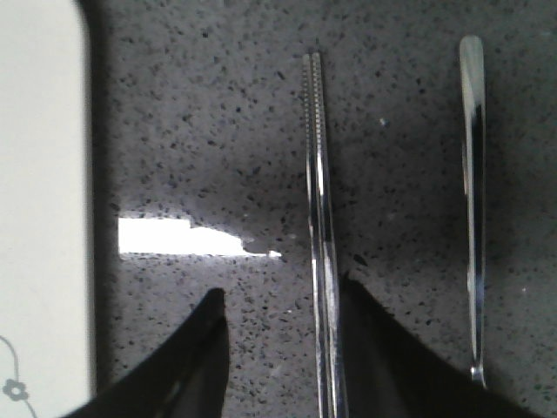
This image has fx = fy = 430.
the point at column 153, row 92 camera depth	0.172 meters.
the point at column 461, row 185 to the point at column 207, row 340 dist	0.129 meters.
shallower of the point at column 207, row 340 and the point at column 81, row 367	The point at column 207, row 340.
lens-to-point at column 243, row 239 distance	0.181 meters.
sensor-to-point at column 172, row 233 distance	0.182 meters.
